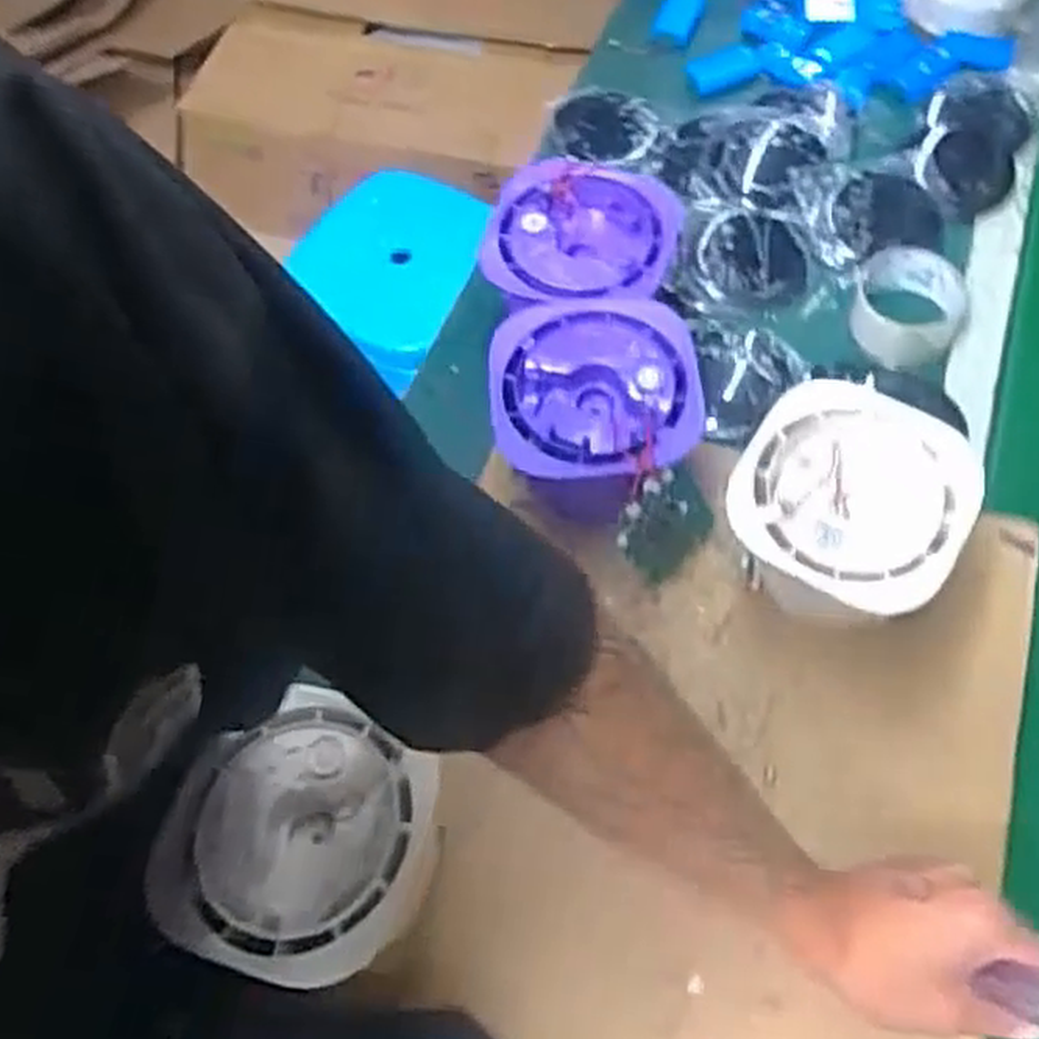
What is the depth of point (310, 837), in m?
0.547
